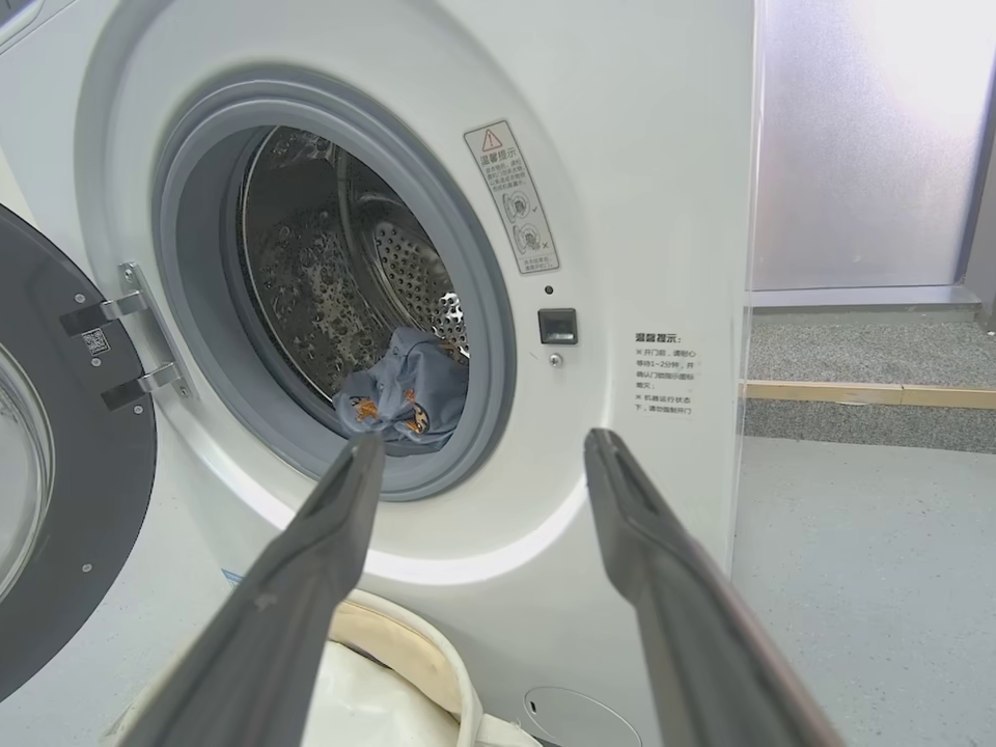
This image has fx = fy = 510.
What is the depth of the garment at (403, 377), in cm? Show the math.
Physical size: about 11.4 cm
Endpoints: (390, 440), (414, 329)
Size in the image = sqrt((414 - 390)^2 + (440 - 329)^2) = 114 px
Distance = focal length * physical size / size in the image = 510 * 11.4 / 114 = 51.0 cm
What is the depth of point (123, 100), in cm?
37.8
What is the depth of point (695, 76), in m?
0.212
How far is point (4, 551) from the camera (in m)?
0.415
